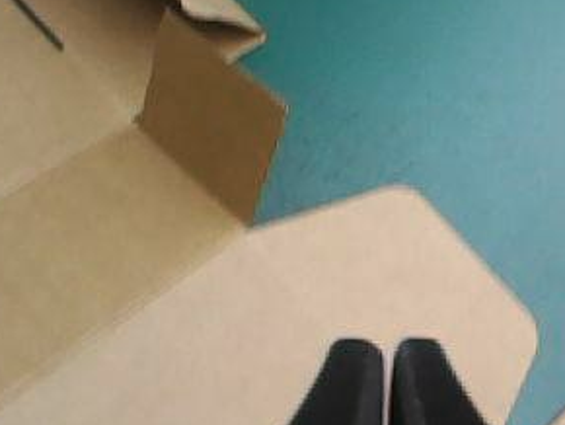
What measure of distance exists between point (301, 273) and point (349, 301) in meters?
0.03

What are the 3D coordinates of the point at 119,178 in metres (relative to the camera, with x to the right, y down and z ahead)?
(-0.087, -0.019, 0.530)

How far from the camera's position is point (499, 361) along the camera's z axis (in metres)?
0.52

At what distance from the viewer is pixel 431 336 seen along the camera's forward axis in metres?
0.52

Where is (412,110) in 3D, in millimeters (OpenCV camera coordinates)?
(80, -63, 585)

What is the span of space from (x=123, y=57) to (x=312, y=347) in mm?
202

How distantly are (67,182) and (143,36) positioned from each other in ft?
0.35

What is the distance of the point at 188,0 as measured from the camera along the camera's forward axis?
513mm

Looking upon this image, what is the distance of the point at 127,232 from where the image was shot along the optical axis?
20.37 inches

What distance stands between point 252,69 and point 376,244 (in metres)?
0.13

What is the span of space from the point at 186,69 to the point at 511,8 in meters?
0.25

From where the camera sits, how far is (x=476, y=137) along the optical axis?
1.919 feet

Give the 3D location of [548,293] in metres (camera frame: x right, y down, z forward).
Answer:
(0.153, 0.047, 0.546)

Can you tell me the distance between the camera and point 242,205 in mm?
525

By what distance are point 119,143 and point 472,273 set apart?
210mm

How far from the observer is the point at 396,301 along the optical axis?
0.53m

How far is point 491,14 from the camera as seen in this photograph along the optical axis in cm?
63.1

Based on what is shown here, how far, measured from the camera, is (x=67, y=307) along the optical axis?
49.4 centimetres
